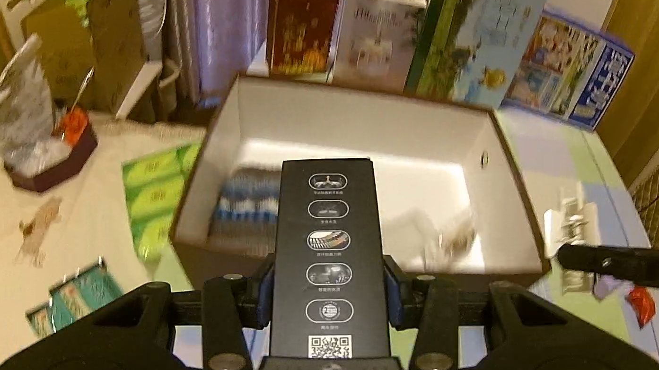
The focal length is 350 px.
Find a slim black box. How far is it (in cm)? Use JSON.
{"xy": [328, 308], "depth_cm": 10.8}
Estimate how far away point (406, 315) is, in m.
0.10
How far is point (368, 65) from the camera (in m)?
0.60
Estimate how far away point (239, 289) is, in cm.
10.0
